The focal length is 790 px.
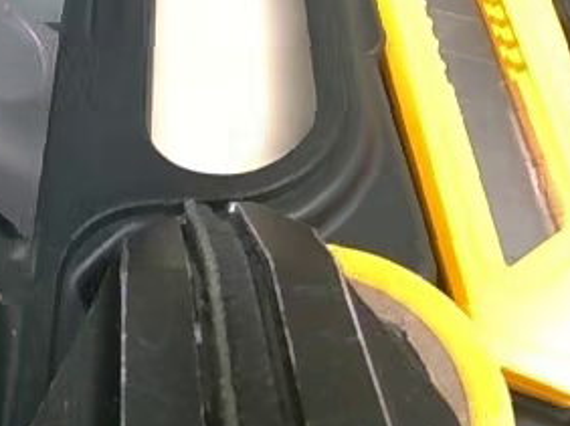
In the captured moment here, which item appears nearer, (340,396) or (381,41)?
(340,396)

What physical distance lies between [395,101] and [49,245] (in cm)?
5.9

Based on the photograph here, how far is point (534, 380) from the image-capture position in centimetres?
10.2

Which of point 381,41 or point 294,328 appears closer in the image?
point 294,328

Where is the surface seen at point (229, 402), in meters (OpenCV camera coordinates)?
(-0.005, 0.015, 0.064)

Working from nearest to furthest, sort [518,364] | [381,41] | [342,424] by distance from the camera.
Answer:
[342,424] < [518,364] < [381,41]

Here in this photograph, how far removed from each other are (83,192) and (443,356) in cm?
5.6

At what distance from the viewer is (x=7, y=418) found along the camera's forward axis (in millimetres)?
99

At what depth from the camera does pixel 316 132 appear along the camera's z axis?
0.399 ft

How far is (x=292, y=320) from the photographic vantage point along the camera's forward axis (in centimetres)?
6.9

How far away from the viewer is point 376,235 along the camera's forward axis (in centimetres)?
11.7

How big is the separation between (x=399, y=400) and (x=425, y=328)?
2.7 cm

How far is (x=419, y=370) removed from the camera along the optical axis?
0.236 ft

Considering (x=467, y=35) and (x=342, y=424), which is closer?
(x=342, y=424)

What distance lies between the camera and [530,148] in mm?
120

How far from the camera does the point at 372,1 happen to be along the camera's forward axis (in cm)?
13.8

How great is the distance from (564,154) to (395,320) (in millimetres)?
40

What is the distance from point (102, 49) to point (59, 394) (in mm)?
81

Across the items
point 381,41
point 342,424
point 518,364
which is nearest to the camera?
point 342,424

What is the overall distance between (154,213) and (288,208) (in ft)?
0.063

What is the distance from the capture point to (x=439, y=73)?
12.8 centimetres

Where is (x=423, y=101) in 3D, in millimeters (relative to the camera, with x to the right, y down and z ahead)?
(21, -17, 124)

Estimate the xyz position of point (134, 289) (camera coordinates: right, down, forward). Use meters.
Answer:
(-0.014, 0.007, 0.073)
